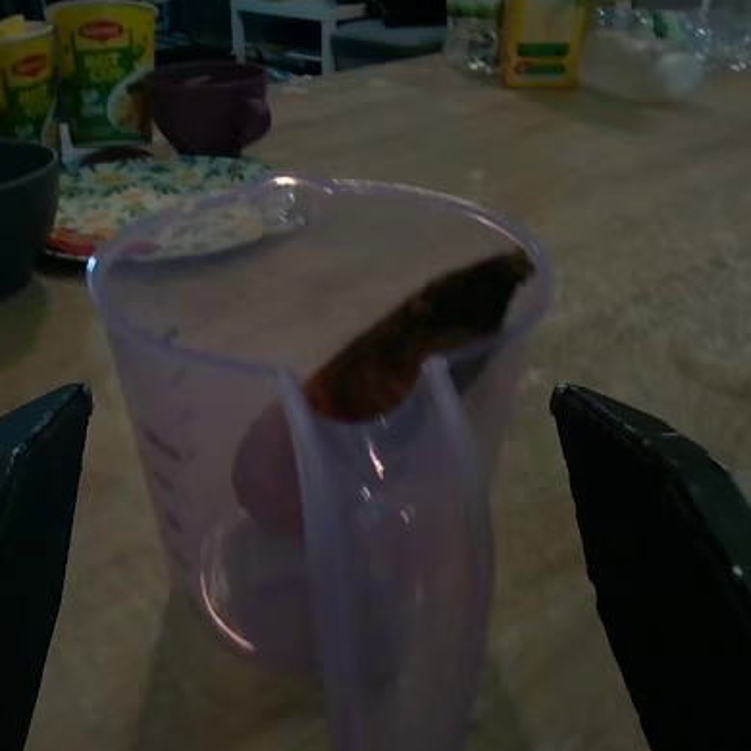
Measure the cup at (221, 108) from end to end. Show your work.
True size ≈ 8.2 cm
Edge pixels: (153, 108), (268, 108)
Size in pixels = 268 − 153 = 115 px
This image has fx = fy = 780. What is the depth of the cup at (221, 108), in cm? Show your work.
Depth = focal length × true size / size in pixels = 780 × 8.2 / 115 = 55.6 cm
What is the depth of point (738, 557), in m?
0.070
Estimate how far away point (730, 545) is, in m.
0.071
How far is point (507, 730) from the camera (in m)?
0.180
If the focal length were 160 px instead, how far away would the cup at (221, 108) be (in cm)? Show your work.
Depth = focal length × true size / size in pixels = 160 × 8.2 / 115 = 11.4 cm
